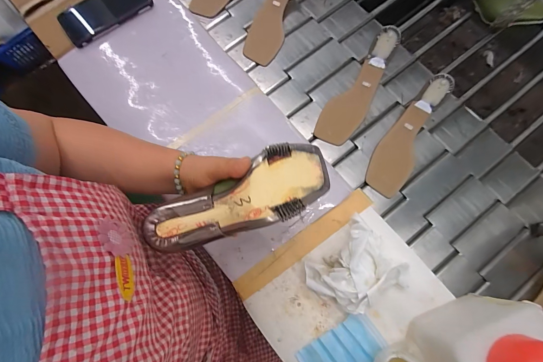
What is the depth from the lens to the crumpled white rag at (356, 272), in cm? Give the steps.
Edges: (317, 294), (380, 238)
Actual size parallel to the image plane ≈ 12.1 cm
Size in pixels = sqrt((380 - 317)^2 + (294 - 238)^2) = 84 px
Focal length ≈ 280 px
Distance = focal length * actual size / size in pixels = 280 * 12.1 / 84 = 40.3 cm
